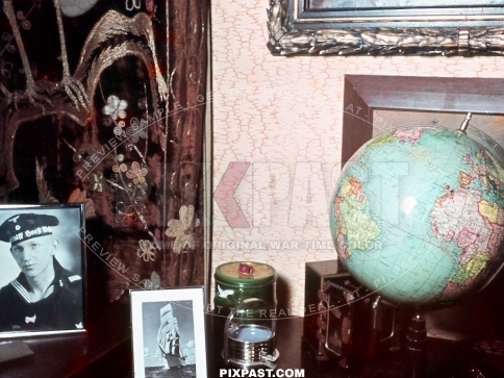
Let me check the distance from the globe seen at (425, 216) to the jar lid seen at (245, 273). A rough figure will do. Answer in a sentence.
From the globe seen at (425, 216) to the jar lid seen at (245, 273) it is 0.5 m.
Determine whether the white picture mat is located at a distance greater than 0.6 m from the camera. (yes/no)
yes
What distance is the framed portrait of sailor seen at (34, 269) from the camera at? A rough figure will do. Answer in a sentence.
Relative to the camera, the framed portrait of sailor seen at (34, 269) sits at a depth of 1.5 m.
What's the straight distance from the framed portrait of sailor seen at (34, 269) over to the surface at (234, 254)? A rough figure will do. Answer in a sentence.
Measured in 3D, the distance from the framed portrait of sailor seen at (34, 269) to the surface at (234, 254) is 0.5 m.
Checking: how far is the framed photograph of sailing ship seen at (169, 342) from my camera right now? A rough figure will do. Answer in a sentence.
From the look of it, the framed photograph of sailing ship seen at (169, 342) is 1.5 m from the camera.
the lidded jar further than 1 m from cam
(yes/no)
yes
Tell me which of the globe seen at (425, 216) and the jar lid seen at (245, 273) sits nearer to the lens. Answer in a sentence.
Of the globe seen at (425, 216) and the jar lid seen at (245, 273), nearest the camera position is the globe.
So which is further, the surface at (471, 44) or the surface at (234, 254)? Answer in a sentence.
Between the surface at (471, 44) and the surface at (234, 254), the more distant from the lens is the surface at (234, 254).
